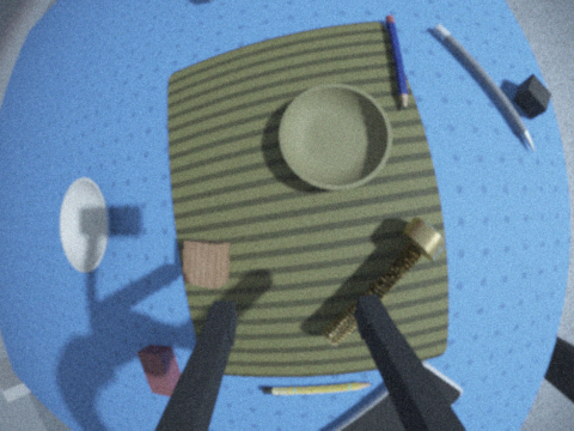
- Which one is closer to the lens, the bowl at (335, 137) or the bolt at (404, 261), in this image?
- The bolt.
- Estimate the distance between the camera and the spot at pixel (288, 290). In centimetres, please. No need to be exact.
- 19 centimetres.
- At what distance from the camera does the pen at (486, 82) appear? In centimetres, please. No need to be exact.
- 15 centimetres.
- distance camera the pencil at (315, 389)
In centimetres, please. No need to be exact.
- 18 centimetres.
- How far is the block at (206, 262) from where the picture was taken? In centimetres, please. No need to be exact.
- 18 centimetres.
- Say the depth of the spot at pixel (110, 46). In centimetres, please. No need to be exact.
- 24 centimetres.
